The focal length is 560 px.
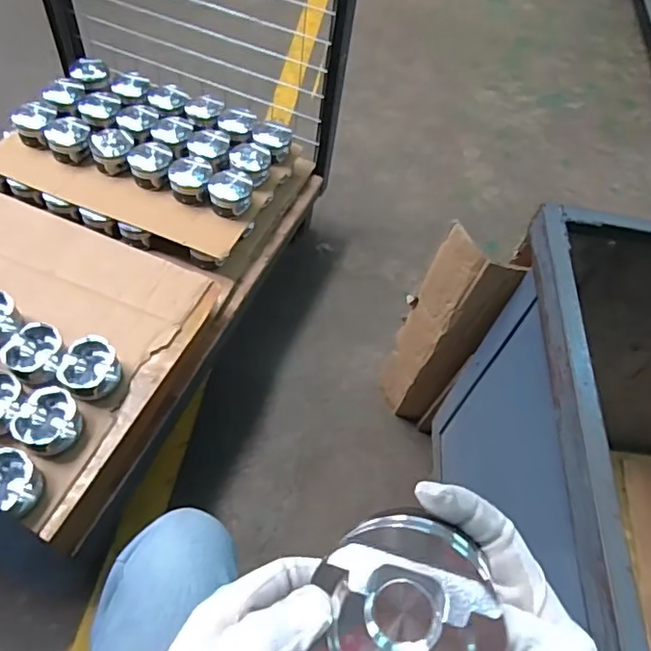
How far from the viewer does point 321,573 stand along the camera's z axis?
244mm

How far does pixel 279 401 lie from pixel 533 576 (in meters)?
0.95

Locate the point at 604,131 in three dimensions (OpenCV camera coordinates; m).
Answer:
(0.931, -0.648, 1.859)

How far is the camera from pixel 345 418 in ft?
3.90

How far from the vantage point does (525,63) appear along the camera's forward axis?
6.707 feet

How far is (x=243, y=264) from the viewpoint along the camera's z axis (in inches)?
44.99

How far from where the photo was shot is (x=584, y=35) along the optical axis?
2.23 metres

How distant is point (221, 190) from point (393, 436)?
0.61m

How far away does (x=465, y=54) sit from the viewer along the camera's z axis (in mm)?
2035

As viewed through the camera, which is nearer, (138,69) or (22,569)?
(22,569)

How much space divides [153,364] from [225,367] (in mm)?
301

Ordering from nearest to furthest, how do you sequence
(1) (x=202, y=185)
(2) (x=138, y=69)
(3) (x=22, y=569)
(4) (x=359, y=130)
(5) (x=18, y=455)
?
1. (3) (x=22, y=569)
2. (5) (x=18, y=455)
3. (1) (x=202, y=185)
4. (2) (x=138, y=69)
5. (4) (x=359, y=130)

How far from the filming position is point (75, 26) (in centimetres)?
130.5

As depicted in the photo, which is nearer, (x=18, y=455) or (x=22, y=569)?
(x=22, y=569)

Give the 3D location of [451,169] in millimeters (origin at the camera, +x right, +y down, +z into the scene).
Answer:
(364, -454, 1613)

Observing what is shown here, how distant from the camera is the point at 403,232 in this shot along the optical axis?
1533mm

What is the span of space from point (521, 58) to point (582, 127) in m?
0.41

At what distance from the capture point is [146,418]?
901mm

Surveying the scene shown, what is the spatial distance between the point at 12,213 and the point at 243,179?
1.461 ft

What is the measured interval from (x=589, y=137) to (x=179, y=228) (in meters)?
1.45

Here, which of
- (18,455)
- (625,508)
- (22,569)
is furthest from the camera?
(625,508)

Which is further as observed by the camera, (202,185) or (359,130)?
(359,130)

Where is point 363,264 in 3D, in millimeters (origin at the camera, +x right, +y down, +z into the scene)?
(96, -154, 1399)
